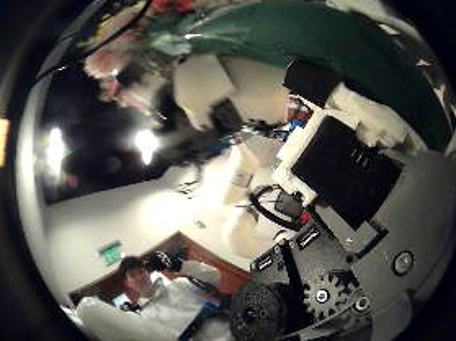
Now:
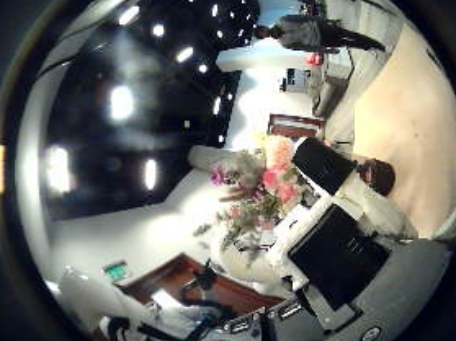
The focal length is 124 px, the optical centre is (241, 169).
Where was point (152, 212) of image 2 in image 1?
[148, 189]
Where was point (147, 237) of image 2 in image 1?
[143, 215]
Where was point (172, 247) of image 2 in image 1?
[168, 226]
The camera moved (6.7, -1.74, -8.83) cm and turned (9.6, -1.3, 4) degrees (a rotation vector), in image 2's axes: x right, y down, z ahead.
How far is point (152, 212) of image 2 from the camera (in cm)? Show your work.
In image 1: (148, 189)
Lens distortion: too large to triangulate
Depth ≈ 219.1 cm
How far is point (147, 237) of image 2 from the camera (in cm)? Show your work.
In image 1: (143, 215)
Lens distortion: too large to triangulate
Depth ≈ 153.2 cm
